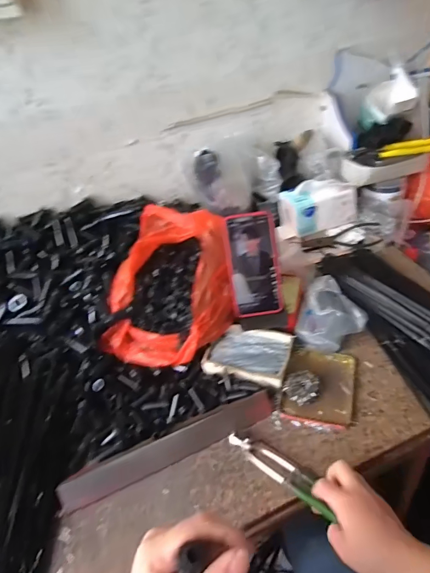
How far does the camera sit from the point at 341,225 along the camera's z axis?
0.793 metres

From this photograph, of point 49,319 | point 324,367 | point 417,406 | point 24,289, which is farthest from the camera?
point 24,289

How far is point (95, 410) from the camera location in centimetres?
57.8

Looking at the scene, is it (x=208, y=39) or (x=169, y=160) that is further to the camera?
(x=169, y=160)

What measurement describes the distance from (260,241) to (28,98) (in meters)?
0.505

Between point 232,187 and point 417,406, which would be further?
point 232,187

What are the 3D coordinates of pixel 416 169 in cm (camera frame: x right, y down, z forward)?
(45.9, -26.9, 79.9)

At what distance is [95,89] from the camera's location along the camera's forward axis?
0.722m

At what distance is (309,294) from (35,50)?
2.089ft

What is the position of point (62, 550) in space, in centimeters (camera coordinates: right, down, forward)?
(-17.2, 30.4, 47.8)

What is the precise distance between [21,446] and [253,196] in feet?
2.040

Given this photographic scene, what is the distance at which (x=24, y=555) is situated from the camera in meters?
0.465

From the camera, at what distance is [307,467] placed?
0.490 meters

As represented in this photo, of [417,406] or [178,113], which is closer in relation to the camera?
[417,406]

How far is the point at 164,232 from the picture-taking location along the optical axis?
69.5 centimetres

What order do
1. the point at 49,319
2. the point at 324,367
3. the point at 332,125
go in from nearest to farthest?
the point at 324,367, the point at 49,319, the point at 332,125

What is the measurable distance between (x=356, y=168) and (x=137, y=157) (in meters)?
0.481

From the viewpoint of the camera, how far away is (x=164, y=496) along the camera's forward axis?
50.4 cm

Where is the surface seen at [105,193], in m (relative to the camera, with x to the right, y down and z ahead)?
(-0.238, -0.211, 0.855)

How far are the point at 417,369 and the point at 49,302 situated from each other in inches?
23.83

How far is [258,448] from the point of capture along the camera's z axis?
1.677ft

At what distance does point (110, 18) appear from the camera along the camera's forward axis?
650 millimetres

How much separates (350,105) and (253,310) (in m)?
0.604
